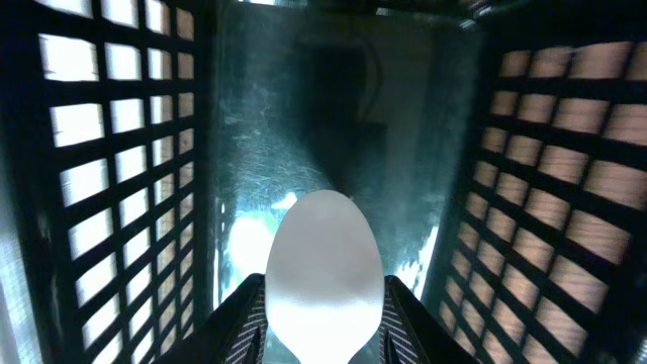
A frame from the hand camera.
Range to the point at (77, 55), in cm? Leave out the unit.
6.3
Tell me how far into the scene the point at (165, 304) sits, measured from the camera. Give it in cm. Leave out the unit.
11.5
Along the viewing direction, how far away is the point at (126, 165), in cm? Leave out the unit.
8.3
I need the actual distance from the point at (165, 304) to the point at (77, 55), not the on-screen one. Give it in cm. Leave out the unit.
8.6
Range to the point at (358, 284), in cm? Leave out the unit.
9.3
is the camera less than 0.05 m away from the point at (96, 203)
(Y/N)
N
